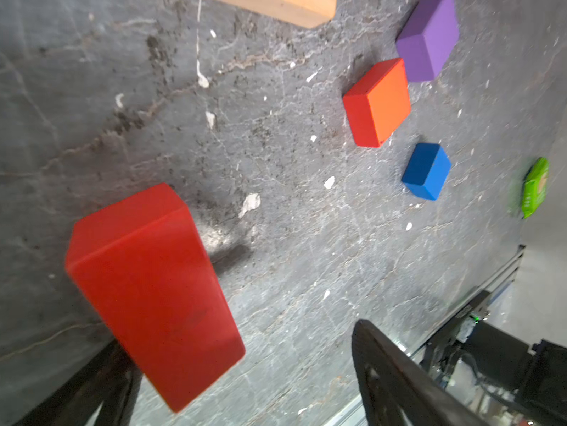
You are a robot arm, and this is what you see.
Q: After turning the picture upside down, would the orange-red block located at [376, 101] end up nearer the top edge than the yellow-orange block located at [308, 14]?
A: Yes.
Q: If the orange-red block located at [376, 101] were shoved to the left across the picture, would it head toward the middle or the edge?
A: The middle.
